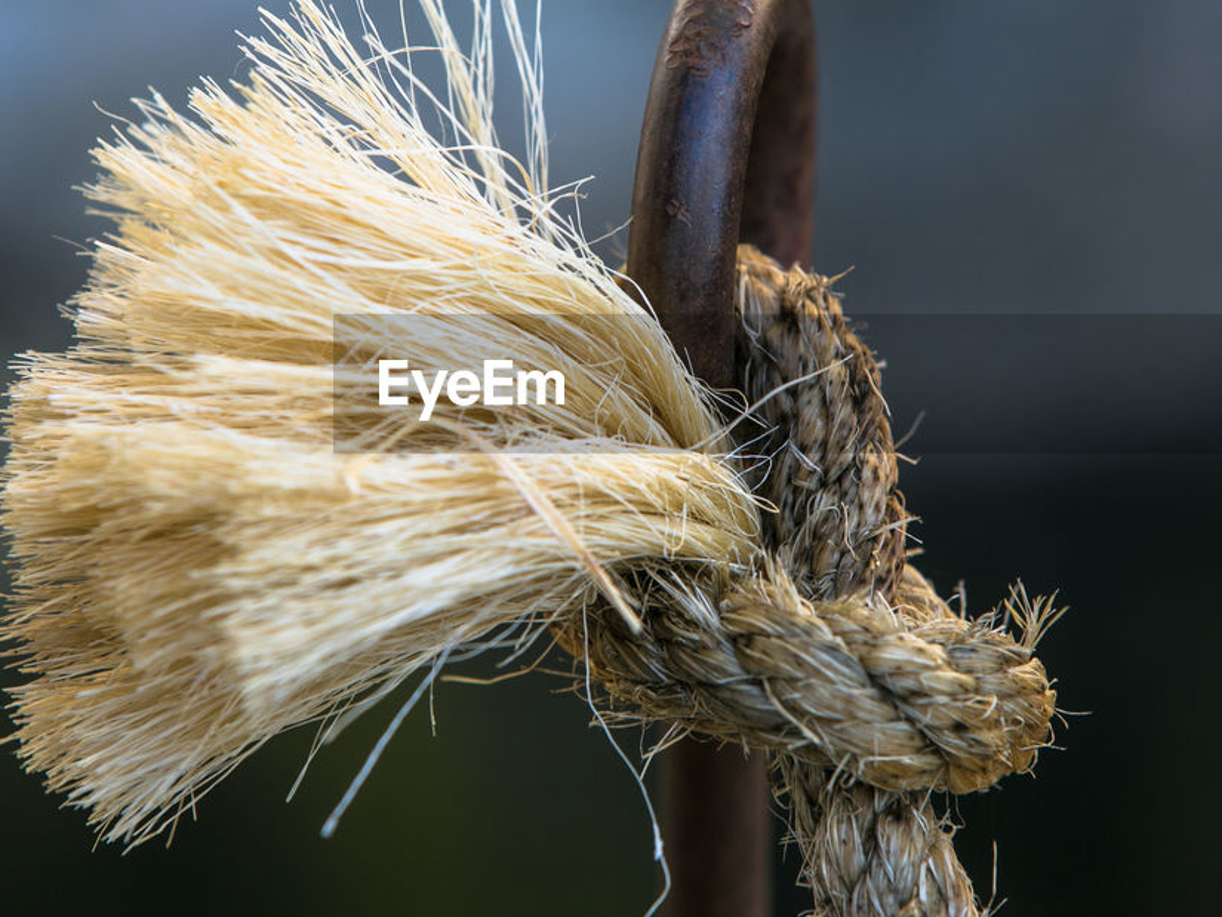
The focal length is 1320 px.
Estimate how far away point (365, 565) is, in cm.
8.3
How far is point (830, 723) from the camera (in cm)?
9.5
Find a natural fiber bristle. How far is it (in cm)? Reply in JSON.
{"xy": [240, 408], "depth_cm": 8.9}
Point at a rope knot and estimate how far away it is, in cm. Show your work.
Pixel: (825, 588)
Edges: (738, 255), (893, 790)
Size in pixels = √((893 - 738)² + (790 - 255)²) = 557 px
True size ≈ 4.1 cm
Distance = focal length · true size / size in pixels = 1320 · 4.1 / 557 = 9.7 cm
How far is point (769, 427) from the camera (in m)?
0.103
